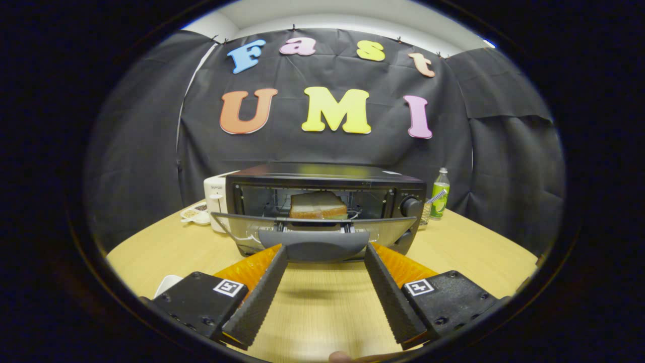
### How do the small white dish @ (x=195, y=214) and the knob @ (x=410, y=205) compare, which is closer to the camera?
The knob.

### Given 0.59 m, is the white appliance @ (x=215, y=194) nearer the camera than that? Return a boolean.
True

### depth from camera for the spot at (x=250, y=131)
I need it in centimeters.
Approx. 68.4 cm.

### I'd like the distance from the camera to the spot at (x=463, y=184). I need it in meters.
Approx. 0.748 m.

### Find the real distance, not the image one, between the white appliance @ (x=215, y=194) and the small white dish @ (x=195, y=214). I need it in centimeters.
Approx. 19.3 cm.

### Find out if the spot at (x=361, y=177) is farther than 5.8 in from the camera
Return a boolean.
True

